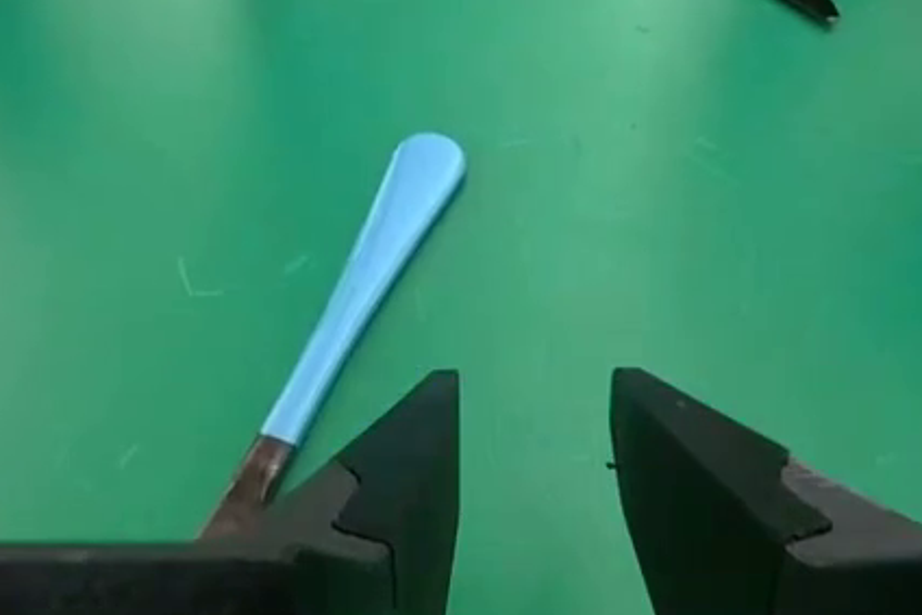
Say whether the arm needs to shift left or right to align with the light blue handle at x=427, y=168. Left, no doubt.
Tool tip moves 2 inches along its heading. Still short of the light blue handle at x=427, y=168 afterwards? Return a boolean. True
